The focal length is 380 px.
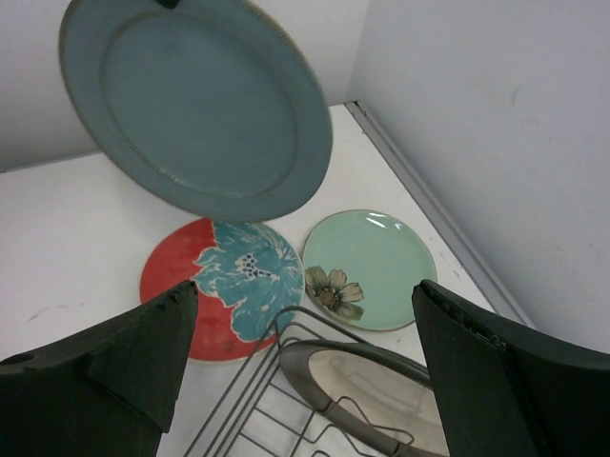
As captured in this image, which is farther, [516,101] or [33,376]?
[516,101]

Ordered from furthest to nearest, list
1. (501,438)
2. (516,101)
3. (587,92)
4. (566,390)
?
1. (516,101)
2. (587,92)
3. (501,438)
4. (566,390)

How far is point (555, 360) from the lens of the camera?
0.069 meters

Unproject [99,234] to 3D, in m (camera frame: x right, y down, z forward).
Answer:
(-0.299, 0.005, 0.530)

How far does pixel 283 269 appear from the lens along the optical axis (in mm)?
521

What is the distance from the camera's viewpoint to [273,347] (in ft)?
1.502

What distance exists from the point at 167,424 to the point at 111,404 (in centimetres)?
3.9

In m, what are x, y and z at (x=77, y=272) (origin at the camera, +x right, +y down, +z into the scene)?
(-0.309, 0.055, 0.495)

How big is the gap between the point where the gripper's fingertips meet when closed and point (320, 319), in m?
0.348

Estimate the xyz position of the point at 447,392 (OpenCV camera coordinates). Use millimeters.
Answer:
(42, 49, 113)

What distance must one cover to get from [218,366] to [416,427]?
0.233 m

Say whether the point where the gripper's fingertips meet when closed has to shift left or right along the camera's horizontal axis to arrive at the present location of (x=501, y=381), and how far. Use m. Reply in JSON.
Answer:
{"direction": "right", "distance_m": 0.044}

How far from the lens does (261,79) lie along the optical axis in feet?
0.859

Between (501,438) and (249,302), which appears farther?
(249,302)

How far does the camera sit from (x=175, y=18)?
9.60 inches

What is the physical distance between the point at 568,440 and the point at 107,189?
63.2 cm

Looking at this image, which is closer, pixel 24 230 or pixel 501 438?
pixel 501 438

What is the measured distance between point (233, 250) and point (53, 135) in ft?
1.404

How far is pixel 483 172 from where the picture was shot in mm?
591

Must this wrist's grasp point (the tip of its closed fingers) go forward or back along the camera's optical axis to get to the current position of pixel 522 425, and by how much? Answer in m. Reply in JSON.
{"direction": "back", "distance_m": 0.075}

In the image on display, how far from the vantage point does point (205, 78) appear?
0.897ft

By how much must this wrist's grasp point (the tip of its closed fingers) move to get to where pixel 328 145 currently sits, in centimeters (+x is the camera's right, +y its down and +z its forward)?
(1.6, -8.8, 13.2)

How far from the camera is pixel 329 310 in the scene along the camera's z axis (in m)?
0.492

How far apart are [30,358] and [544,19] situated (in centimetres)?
58.2

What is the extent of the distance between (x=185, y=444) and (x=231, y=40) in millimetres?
398

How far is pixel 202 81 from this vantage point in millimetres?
275

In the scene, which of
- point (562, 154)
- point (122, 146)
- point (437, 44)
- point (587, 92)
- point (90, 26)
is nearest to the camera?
point (90, 26)
